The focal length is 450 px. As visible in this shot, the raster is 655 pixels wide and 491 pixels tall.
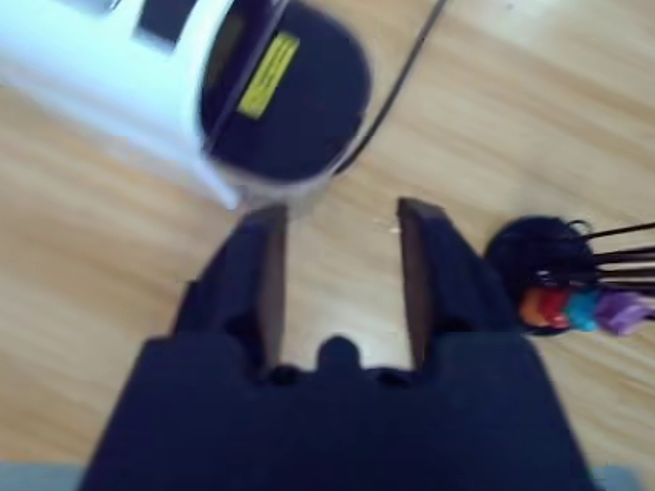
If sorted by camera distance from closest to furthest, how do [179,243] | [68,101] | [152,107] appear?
1. [152,107]
2. [68,101]
3. [179,243]

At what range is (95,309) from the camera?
15.43 inches

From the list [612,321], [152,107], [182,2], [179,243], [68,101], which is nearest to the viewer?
[182,2]

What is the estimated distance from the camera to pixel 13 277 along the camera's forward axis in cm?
38.9

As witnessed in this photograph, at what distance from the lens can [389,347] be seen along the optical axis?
0.408 meters

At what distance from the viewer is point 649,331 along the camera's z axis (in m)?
0.425

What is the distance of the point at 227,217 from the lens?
0.406 meters

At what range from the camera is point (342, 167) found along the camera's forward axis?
0.415 m

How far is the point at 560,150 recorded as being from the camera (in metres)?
0.433

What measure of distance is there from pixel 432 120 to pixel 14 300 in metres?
0.401

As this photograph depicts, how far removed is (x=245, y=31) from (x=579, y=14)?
1.241ft

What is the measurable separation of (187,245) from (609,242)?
395mm

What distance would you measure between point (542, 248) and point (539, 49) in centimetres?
20.0

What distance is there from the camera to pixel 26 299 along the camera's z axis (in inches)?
15.29

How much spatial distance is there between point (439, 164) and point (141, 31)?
0.297 metres

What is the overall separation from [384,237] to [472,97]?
163 mm

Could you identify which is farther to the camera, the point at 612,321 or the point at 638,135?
the point at 638,135

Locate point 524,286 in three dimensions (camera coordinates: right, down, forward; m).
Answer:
(0.172, 0.036, 0.396)

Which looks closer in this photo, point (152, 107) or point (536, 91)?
point (152, 107)

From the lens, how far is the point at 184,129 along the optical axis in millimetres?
224

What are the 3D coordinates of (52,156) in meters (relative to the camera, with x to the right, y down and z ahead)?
(-0.240, -0.078, 0.400)

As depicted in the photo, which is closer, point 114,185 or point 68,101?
point 68,101

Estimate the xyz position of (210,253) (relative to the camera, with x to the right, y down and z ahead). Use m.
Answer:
(-0.103, 0.007, 0.403)
